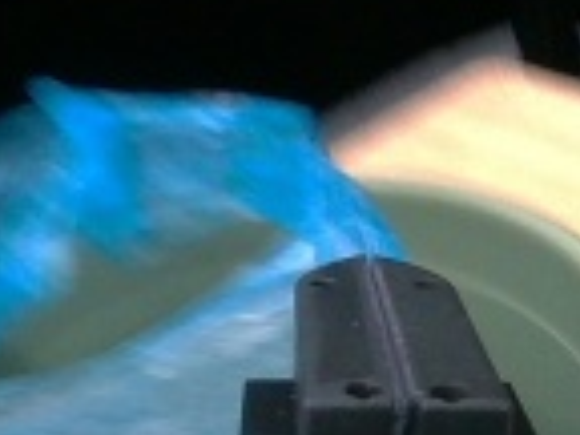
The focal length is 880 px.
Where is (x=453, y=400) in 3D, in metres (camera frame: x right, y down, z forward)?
(0.015, 0.017, 0.079)

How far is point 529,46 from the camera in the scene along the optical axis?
1712 mm

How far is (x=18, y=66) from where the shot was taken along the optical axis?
1.166m

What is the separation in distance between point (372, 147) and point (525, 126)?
0.117 metres

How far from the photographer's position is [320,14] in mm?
1447

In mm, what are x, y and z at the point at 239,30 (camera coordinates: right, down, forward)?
(-77, -283, 1363)

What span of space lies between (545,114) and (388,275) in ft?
1.912

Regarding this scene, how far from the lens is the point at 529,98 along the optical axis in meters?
0.697

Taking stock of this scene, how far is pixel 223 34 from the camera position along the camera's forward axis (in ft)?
4.419

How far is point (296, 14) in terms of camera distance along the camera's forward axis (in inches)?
55.91

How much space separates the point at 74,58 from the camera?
47.62 inches

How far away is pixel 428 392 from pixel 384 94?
5.089 ft

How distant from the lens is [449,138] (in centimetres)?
67.9

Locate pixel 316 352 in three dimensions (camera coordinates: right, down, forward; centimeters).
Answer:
(0.3, 1.4, 8.9)

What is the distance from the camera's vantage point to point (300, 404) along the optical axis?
0.080 meters
